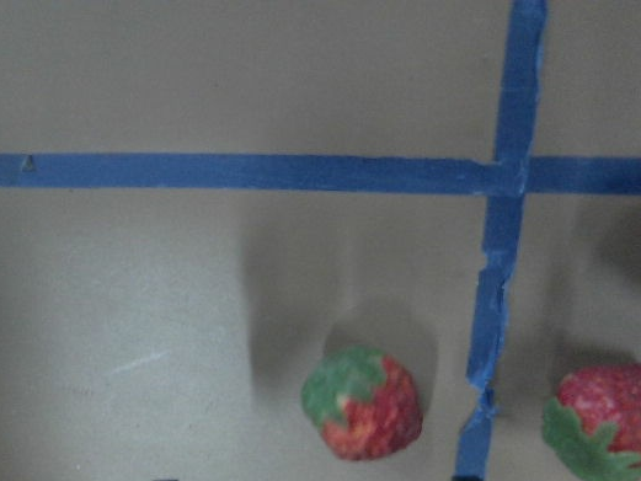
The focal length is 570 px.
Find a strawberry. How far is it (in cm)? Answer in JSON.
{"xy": [359, 399], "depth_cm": 15.0}
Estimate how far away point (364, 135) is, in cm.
15.5
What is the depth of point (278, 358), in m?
0.18
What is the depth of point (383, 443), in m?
0.15
